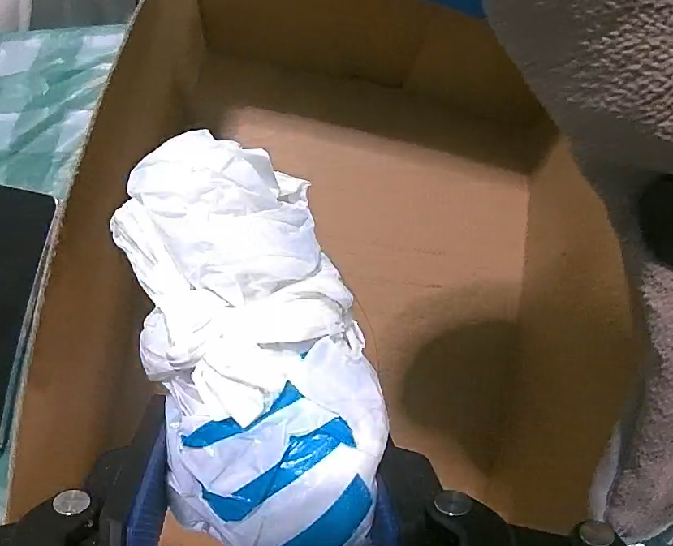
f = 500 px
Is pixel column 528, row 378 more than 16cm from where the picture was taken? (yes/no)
yes
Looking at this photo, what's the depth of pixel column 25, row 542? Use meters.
That's 0.059m.
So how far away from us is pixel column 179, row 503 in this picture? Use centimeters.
The camera is 8.9cm from pixel column 179, row 503.
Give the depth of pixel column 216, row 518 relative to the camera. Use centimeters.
Close to 8.0cm.
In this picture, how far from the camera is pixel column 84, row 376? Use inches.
7.7in or so.
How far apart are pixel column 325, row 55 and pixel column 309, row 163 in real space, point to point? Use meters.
Looks like 0.067m.
